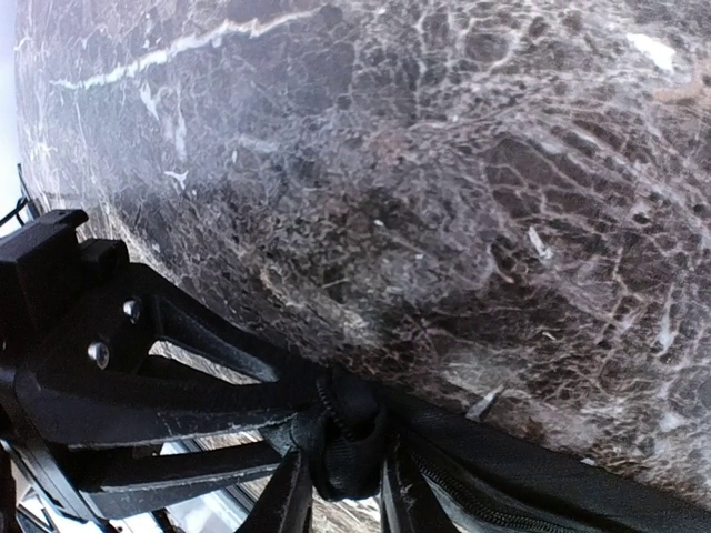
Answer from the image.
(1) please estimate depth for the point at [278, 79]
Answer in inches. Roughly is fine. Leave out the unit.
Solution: 3
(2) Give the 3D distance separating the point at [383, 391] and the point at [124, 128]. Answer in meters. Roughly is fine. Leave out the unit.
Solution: 0.15
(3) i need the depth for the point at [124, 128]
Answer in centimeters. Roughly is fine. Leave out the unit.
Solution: 15
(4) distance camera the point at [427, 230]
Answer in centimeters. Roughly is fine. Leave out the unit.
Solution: 8
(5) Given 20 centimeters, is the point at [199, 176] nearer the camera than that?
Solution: yes
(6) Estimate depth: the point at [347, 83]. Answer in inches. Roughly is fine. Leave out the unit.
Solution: 3
